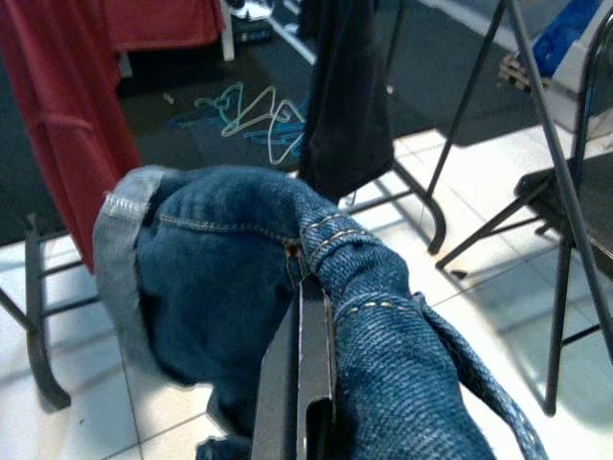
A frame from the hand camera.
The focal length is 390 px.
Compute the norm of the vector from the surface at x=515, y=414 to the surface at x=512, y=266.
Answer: That's roughly 1174 millimeters.
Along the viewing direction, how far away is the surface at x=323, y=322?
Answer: The surface at x=323, y=322 sits about 81 millimeters away.
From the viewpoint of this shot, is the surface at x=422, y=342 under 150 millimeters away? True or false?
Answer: true
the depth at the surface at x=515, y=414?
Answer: 74 millimeters, roughly.
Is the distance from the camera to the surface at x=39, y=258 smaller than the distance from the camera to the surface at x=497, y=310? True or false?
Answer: true
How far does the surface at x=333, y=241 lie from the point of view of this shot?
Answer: I'd say 97 millimeters.
